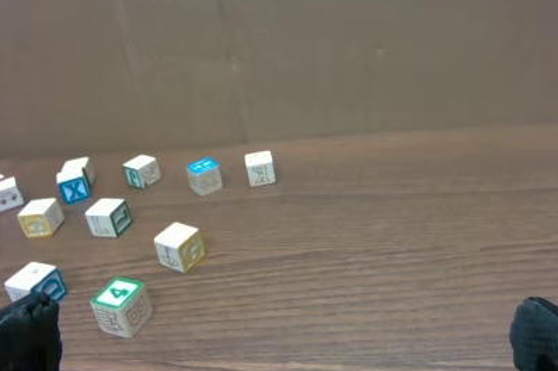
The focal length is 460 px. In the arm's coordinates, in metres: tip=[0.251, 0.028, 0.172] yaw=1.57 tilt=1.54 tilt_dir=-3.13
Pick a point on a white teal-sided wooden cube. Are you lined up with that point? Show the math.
White teal-sided wooden cube: pixel (121, 303)
Where the gripper would land if lowered vertically: below the image
Error right in the image ≈ -0.151 m
Error up in the image ≈ 0.180 m
Image right, in the arm's axes = (cos(yaw), sin(yaw)) = (cos(1.57), sin(1.57)) = (0.001, 1.000)
Image up, in the arm's axes = (-sin(yaw), cos(yaw)) = (-1.000, 0.001)
Move = error right × image right + error up × image up = -0.151 × (0.001, 1.000) + 0.180 × (-1.000, 0.001) = (-0.180, -0.151) m
Goal = tip + move = (0.251, 0.028) + (-0.180, -0.151) = (0.071, -0.123) m
Distance to move = √((-0.180)² + (-0.151)²) = 0.235 m
Lined up (within 0.02 m)? 0.235 ≥ 0.02, so no
